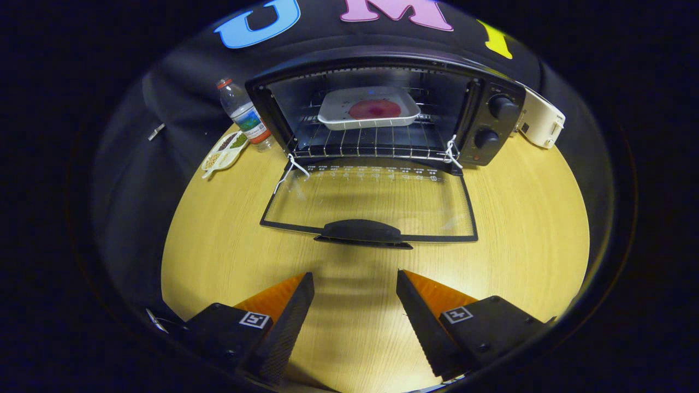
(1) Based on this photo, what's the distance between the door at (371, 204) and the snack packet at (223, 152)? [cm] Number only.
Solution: 43.1
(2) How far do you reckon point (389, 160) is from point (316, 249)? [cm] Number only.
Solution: 18.0
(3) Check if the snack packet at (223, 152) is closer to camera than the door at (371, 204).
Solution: no
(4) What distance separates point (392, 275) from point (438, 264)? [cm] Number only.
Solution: 6.0
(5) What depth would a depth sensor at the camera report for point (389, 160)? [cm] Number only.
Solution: 26.2
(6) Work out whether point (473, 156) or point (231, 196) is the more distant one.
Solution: point (231, 196)
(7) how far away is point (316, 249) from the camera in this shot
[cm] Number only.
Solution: 22.0
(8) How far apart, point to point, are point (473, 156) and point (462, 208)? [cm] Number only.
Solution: 9.3
